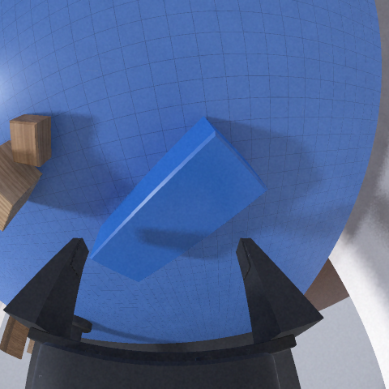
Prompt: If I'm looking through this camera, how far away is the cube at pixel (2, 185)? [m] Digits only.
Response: 0.087

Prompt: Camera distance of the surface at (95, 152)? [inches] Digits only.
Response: 4.9

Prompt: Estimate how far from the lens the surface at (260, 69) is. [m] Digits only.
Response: 0.104

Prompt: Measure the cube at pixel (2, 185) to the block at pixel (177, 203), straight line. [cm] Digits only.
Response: 12.6

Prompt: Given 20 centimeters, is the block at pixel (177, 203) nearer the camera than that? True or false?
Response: True

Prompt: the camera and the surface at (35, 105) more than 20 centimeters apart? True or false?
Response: False

